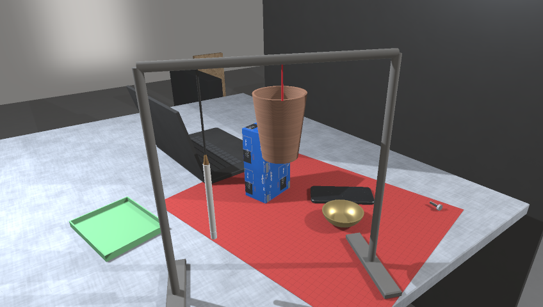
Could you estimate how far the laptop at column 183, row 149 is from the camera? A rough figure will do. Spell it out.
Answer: Ninety-two centimetres
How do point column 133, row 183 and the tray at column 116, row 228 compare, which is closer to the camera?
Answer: The tray at column 116, row 228
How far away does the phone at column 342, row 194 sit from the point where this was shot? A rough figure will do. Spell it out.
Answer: Eighty-six centimetres
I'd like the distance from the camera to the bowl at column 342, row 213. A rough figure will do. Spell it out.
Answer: Seventy-nine centimetres
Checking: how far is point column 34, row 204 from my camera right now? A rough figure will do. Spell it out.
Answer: Eighty-five centimetres
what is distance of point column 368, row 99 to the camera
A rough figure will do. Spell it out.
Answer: One hundred thirty-one centimetres
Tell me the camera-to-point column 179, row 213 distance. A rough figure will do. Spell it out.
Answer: Eighty-one centimetres
